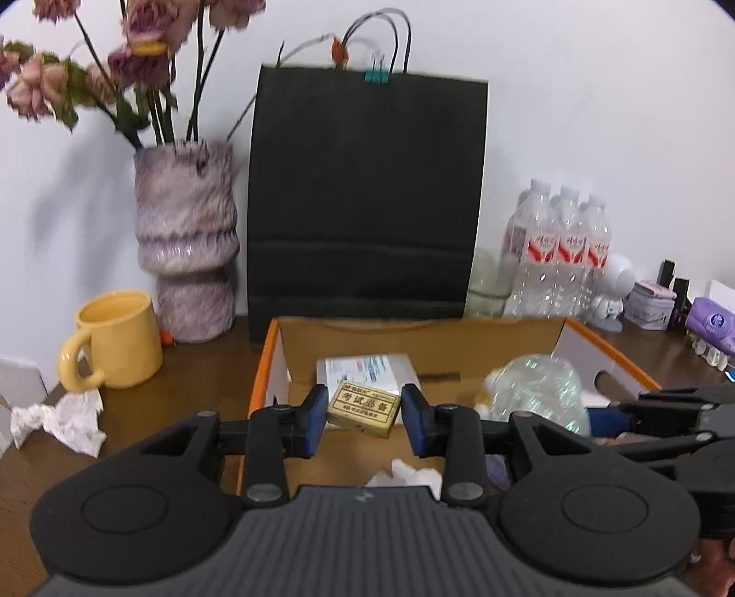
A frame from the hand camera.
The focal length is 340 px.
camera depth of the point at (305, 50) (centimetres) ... 35
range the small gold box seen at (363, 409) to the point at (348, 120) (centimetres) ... 30
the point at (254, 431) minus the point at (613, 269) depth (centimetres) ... -39
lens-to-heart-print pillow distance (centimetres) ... Not in view.
